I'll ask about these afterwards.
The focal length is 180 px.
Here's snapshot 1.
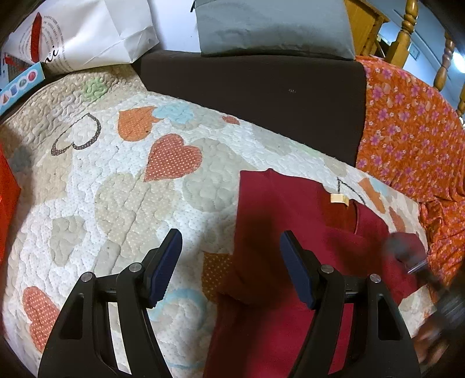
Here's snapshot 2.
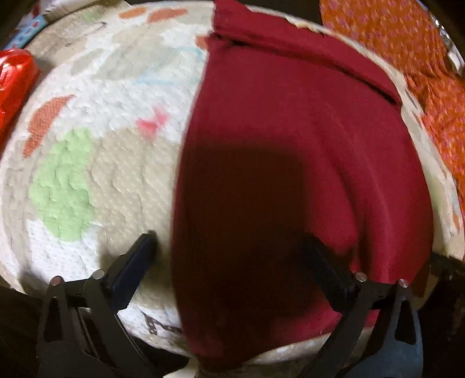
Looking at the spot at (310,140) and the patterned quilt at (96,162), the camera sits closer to the patterned quilt at (96,162).
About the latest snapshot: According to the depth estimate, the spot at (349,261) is 10.3 centimetres from the camera.
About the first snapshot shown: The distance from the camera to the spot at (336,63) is 25.3 centimetres.
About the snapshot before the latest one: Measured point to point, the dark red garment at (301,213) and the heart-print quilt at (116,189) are 26.0 centimetres apart.
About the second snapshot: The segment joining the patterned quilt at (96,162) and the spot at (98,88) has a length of 10.8 centimetres.
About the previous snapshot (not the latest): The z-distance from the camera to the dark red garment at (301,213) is 24.3 centimetres.
